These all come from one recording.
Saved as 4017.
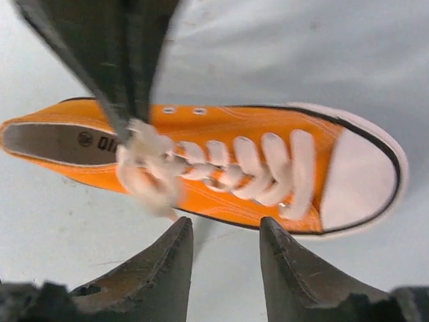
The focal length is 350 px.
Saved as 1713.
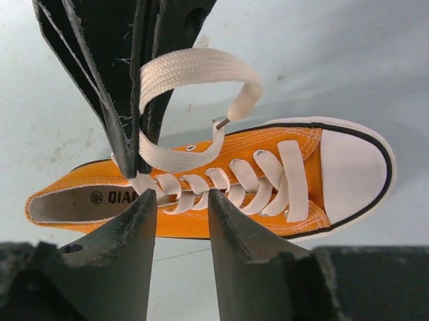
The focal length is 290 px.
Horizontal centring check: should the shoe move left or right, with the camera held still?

left

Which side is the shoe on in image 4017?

right

